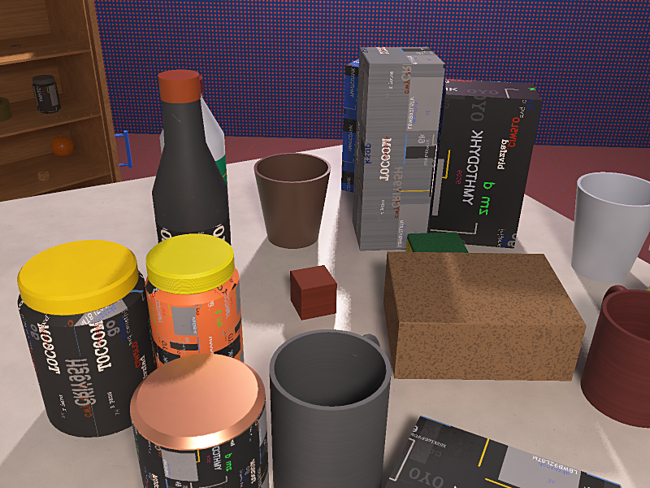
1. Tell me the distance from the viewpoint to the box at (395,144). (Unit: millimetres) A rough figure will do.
648 mm.
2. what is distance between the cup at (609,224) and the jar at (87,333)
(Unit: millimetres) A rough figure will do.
486 mm.
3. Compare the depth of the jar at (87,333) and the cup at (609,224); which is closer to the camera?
The jar.
